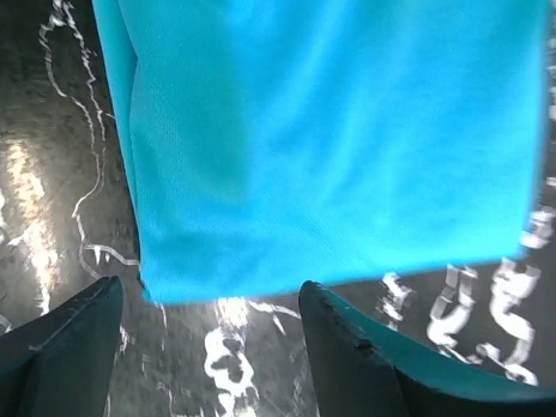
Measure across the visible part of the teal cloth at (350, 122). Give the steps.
Actual size ~ 19.4 cm
Endpoints: (118, 122), (544, 122)
Size in the image = 544 - 118 = 426 px
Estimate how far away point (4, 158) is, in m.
0.204
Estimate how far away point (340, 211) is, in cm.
20.9
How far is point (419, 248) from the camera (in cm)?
22.0
